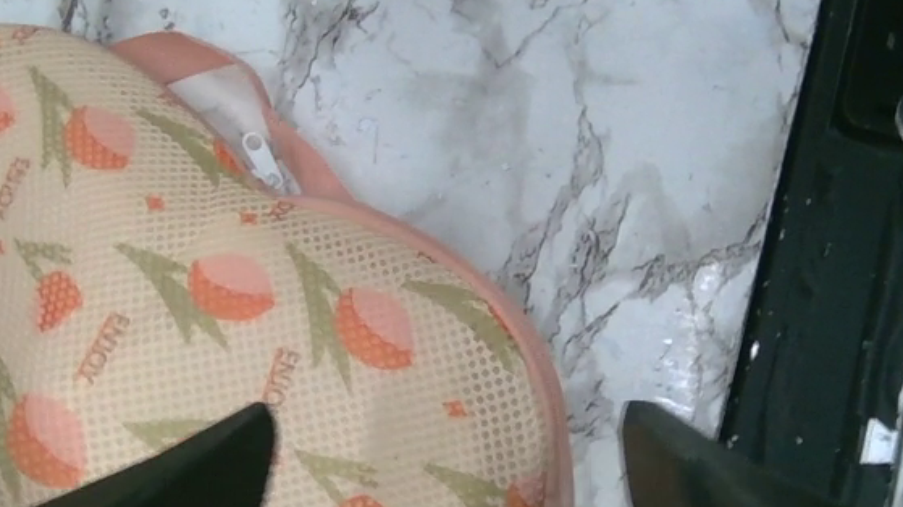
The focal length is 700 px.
If the camera panned right, would the bag at pixel <68, 289>'s distance from the centre of the view grow?
A: no
B: yes
B: yes

If the photo were rotated 180 degrees, which side would the bag at pixel <68, 289> end up on, right or left?
A: left
B: right
B: right

Is the pink strap at pixel <173, 55> lost if only the right half of the frame is kept?
A: no
B: yes
B: yes

